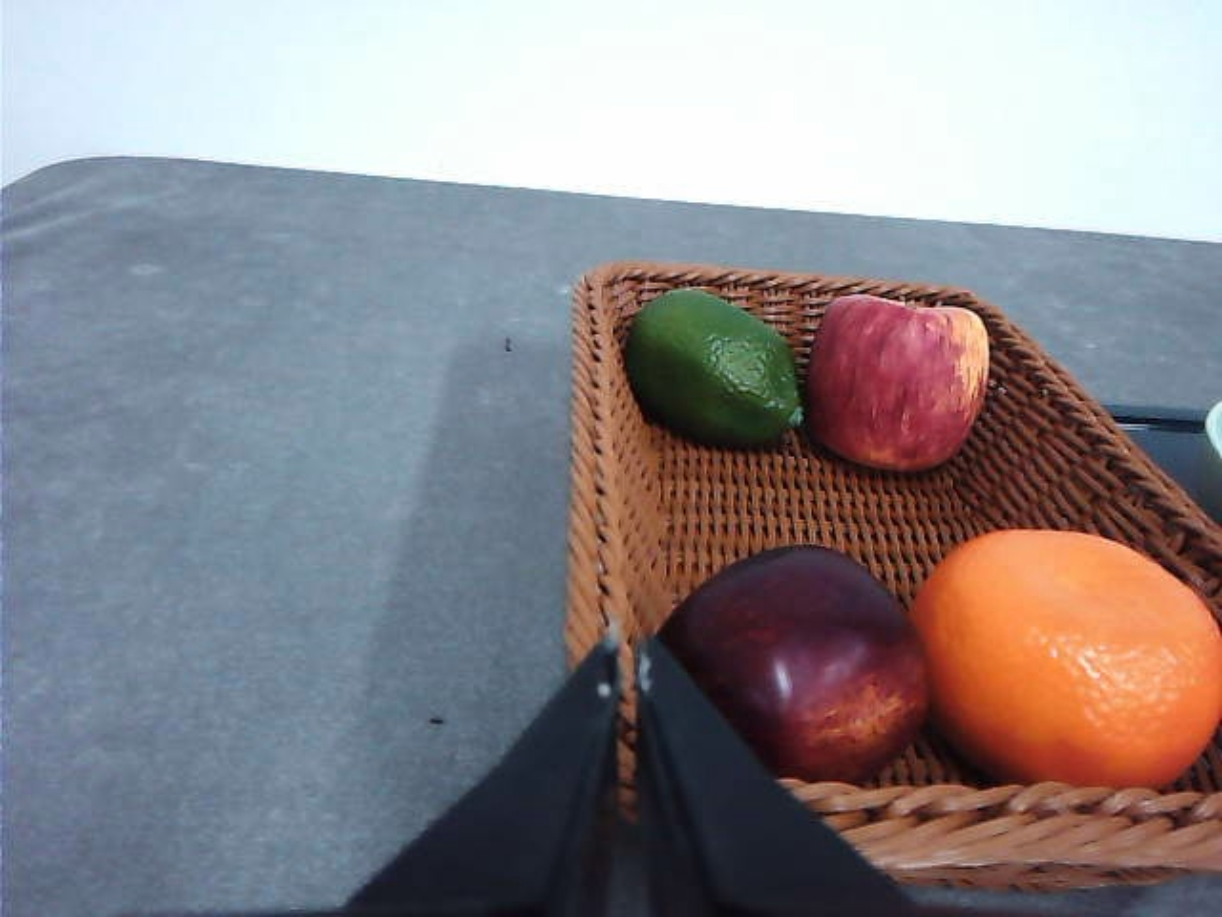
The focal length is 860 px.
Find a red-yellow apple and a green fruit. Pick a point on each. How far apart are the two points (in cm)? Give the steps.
Red-yellow apple: pixel (898, 373), depth ≈ 33.2 cm
Green fruit: pixel (711, 371), depth ≈ 34.9 cm
Gap across the image ≈ 7.0 cm
Depth gap = 34.9 - 33.2 = 1.7 cm
Total distance = √(gap across the image² + depth gap²) = √(7.0² + 1.7²) = 7.2 cm
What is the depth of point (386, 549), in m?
0.319
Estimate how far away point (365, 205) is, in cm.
63.5
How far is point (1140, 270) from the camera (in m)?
0.682
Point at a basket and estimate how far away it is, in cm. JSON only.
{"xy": [669, 507], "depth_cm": 33.6}
